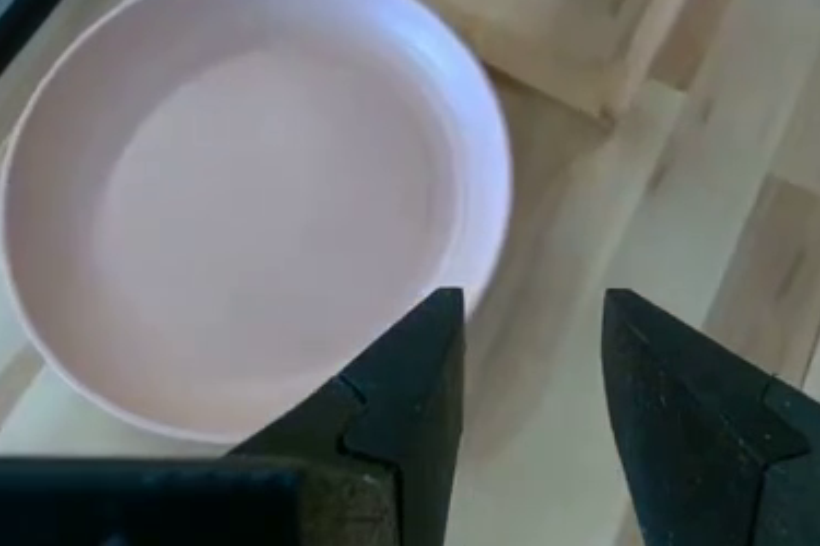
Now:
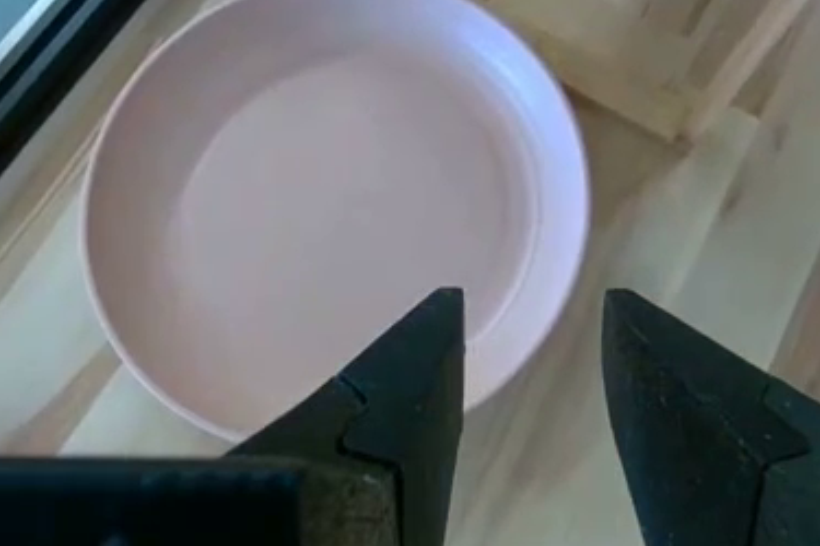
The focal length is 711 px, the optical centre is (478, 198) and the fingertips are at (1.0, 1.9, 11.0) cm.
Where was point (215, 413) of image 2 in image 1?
[143, 409]
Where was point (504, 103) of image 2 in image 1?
[430, 87]
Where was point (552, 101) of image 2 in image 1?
[476, 83]
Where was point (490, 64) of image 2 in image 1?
[417, 49]
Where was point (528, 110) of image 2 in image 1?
[453, 93]
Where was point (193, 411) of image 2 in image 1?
[120, 407]
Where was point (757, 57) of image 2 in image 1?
[663, 29]
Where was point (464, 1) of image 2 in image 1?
out of view
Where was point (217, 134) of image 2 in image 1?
[142, 125]
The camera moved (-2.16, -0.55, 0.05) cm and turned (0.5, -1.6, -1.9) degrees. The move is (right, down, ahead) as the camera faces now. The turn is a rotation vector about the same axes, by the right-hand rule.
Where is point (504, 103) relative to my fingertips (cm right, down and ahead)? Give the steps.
In image 1: (430, 87)
Lens distortion: small
With the camera's turn undone = (430, 87) rotated by (-0.5, 1.6, 1.9) degrees = (454, 92)
Disparity in x = 454 − 504 = -50 px
Pixels from centre = 454 − 478 = -24 px
Depth = (focal length × move right − pixels from centre × move ahead) / disparity = (711 × (-2.16) − (-24) × 0.05) / (-50) = (-1535.76 − (-1.2)) / (-50) = -1534.56 / (-50) = 30.7 cm
Right of the camera = (x − centre x) × depth / focal length = (504 − 478) × 30.7 / 711 = 1.1 cm
Down from the camera = (y − centre y) × depth / focal length = (103 − 198) × 30.7 / 711 = -4.1 cm
Offset = (right, down, depth) − fingertips = (1.1, -4.1, 30.7) − (1.0, 1.9, 11.0) = (0.1, -6.0, 19.7) cm
Would the fingertips close on that exact spot? no
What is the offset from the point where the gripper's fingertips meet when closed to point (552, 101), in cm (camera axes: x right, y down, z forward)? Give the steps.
In image 1: (476, 83)
Lens distortion: small
With the camera's turn undone = (476, 83) rotated by (-0.5, 1.6, 1.9) degrees = (500, 90)
Disparity in x = 500 − 552 = -52 px
Pixels from centre = 500 − 478 = 22 px
Depth = (focal length × move right − pixels from centre × move ahead) / disparity = (711 × (-2.16) − 22 × 0.05) / (-52) = (-1535.76 − 1.1) / (-52) = -1536.86 / (-52) = 29.6 cm
Right of the camera = (x − centre x) × depth / focal length = (552 − 478) × 29.6 / 711 = 3.1 cm
Down from the camera = (y − centre y) × depth / focal length = (101 − 198) × 29.6 / 711 = -4.0 cm
Offset = (right, down, depth) − fingertips = (3.1, -4.0, 29.6) − (1.0, 1.9, 11.0) = (2.1, -5.9, 18.6) cm
Would the fingertips close on that exact spot? no
